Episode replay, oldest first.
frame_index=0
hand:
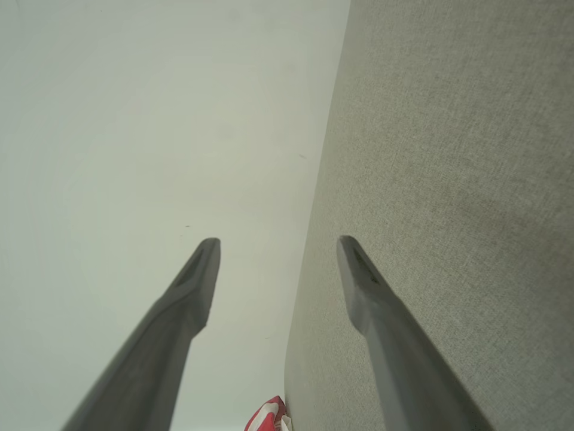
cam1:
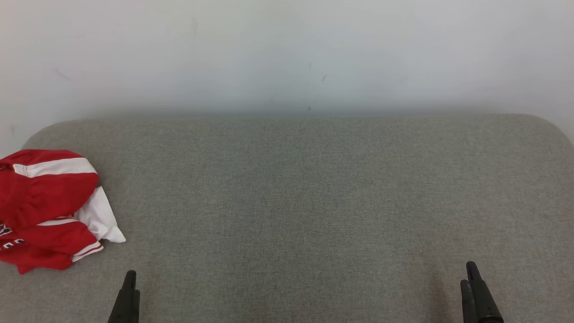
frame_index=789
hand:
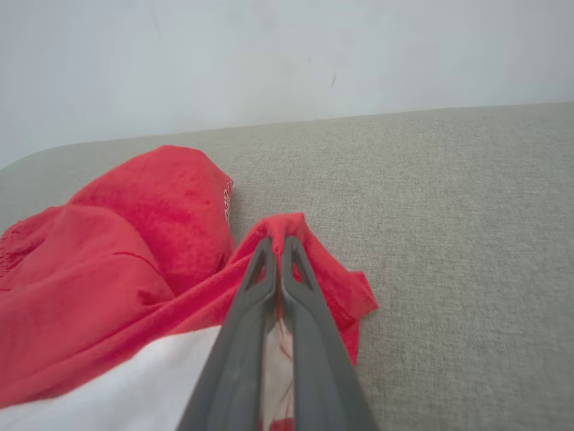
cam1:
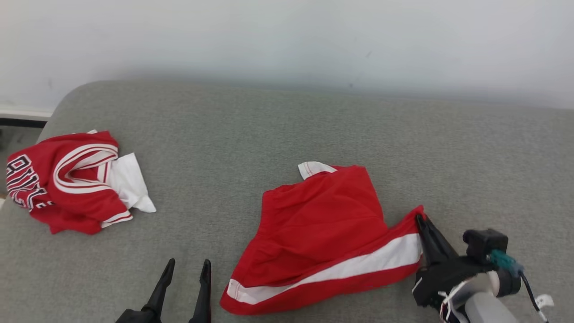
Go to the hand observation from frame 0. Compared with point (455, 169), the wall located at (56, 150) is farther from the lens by 17 inches.
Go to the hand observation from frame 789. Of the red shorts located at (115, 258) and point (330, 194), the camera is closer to the red shorts located at (115, 258).
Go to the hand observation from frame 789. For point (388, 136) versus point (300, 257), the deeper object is point (388, 136).
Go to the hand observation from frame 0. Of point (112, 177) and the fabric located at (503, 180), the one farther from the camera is point (112, 177).
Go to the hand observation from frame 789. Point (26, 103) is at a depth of 26 inches.
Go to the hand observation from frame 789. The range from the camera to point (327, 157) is 10 inches.
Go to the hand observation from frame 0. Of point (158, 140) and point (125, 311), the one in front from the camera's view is point (158, 140).
